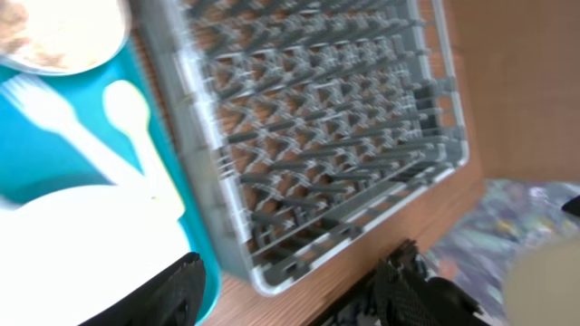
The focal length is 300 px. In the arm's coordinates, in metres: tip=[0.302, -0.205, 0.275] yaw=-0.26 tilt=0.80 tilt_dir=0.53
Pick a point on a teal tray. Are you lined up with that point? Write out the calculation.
Teal tray: pixel (45, 167)
Where the gripper would land if lowered vertically: (140, 210)
Gap right in the image ≈ -0.081 m
Gap up in the image ≈ 0.041 m
Image right, in the arm's axes = (cos(yaw), sin(yaw)) = (cos(-0.26), sin(-0.26)) = (0.966, -0.257)
Image up, in the arm's axes = (-sin(yaw), cos(yaw)) = (0.257, 0.966)
Move = gap right × image right + gap up × image up = -0.081 × (0.966, -0.257) + 0.041 × (0.257, 0.966) = (-0.068, 0.060) m
New position = tip + move = (0.302, -0.205) + (-0.068, 0.060) = (0.234, -0.145) m
Length of the move = √((-0.068)² + 0.060²) = 0.091 m
Lined up (within 0.02 m)? 0.091 ≥ 0.02, so no
